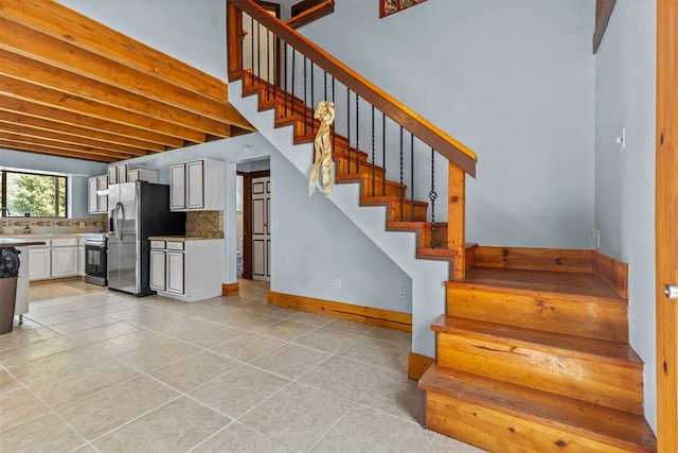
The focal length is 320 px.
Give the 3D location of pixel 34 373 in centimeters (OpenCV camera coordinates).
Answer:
(-222, 107, 235)

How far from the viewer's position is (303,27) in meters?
4.26

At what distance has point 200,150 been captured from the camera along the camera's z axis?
17.4ft

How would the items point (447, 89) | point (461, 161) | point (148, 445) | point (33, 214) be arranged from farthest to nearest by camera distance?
point (33, 214) → point (447, 89) → point (461, 161) → point (148, 445)

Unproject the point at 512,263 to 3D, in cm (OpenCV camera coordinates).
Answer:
(153, 33, 286)

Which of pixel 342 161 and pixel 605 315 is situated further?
pixel 342 161

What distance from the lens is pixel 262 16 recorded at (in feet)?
10.3

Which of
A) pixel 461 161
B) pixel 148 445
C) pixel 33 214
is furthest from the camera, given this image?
pixel 33 214

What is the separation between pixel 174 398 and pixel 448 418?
1.66 meters

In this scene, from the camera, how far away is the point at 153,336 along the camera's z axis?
3.12 m

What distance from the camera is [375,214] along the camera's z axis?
8.07 feet

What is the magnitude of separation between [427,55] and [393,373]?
9.98 feet

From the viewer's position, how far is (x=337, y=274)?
12.6ft

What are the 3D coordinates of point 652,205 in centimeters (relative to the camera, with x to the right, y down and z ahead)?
(127, -9, 132)

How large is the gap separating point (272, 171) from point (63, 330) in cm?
283

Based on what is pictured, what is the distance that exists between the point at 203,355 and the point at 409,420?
1.74 meters

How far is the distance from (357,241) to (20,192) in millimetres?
6766

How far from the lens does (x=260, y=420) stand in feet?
6.00

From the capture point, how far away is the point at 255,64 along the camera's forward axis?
17.3ft

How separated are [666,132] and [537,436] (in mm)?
1343

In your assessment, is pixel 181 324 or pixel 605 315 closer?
pixel 605 315

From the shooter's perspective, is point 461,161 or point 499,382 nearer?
point 499,382

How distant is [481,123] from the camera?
120 inches
